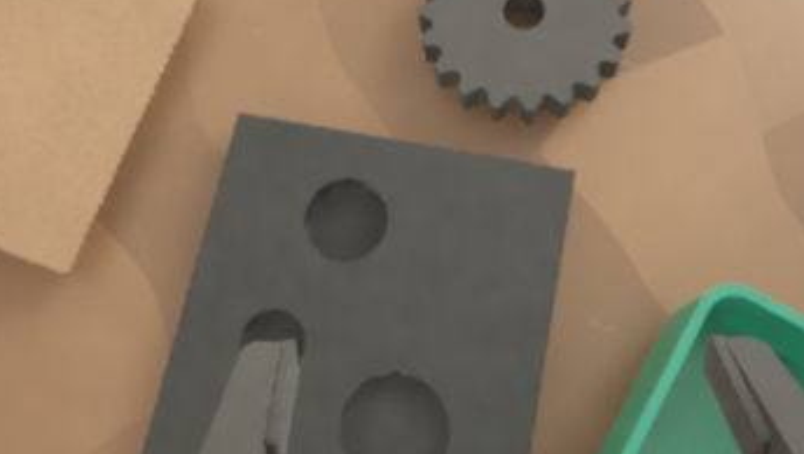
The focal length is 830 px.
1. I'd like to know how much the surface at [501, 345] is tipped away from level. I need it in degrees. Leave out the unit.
0
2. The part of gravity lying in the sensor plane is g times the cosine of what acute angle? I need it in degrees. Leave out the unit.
76
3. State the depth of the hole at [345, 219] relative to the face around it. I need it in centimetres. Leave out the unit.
0.7
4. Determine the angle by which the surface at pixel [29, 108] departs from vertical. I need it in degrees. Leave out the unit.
62
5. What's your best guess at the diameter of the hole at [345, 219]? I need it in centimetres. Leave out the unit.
2.2
